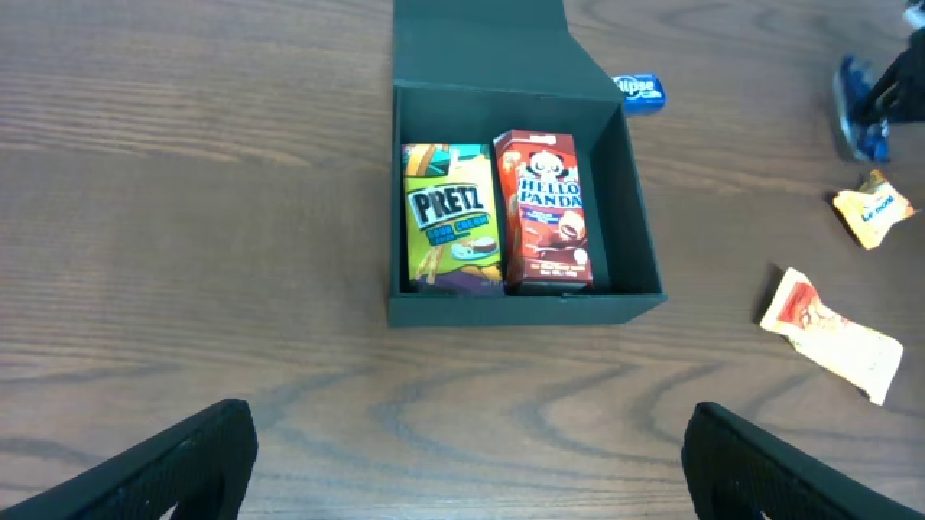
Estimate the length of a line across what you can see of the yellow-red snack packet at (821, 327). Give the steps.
Real size ≈ 12.2 cm
Edge pixels: (775, 296), (892, 375)
Size in the image = sqrt((892 - 775)^2 + (375 - 296)^2) = 141 px
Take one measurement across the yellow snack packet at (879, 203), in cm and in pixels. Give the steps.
Real size ≈ 5.4 cm
Edge pixels: (850, 224), (896, 192)
Size in the image = sqrt((896 - 850)^2 + (224 - 192)^2) = 56 px
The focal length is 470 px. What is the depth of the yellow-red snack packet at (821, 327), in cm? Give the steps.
Depth = focal length * real size / size in the image = 470 * 12.2 / 141 = 40.7 cm
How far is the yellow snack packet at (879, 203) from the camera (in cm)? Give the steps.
Depth = focal length * real size / size in the image = 470 * 5.4 / 56 = 45.3 cm
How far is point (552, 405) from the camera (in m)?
0.379
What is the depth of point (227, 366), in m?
0.354
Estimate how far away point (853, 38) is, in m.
0.613
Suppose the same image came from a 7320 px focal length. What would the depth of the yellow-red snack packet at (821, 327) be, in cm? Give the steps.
Depth = focal length * real size / size in the image = 7320 * 12.2 / 141 = 633.4 cm
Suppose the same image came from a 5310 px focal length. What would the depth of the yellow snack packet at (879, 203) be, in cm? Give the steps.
Depth = focal length * real size / size in the image = 5310 * 5.4 / 56 = 512.0 cm
